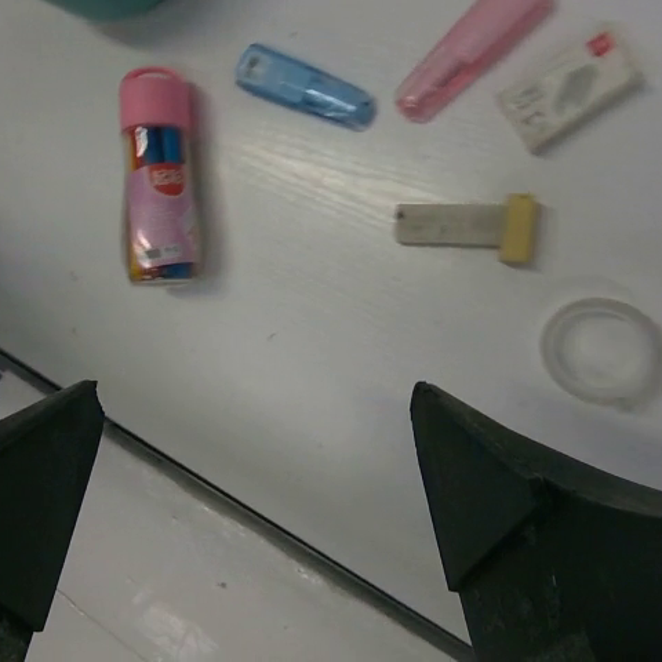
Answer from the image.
1. Is the pink glue stick at pixel (491, 28) on the gripper's right or left side?
[A] right
[B] left
[A]
2. What's the along-axis gap between the gripper tips and the pink glue stick at pixel (491, 28)?
[A] 20.3 centimetres
[B] 44.3 centimetres
[A]
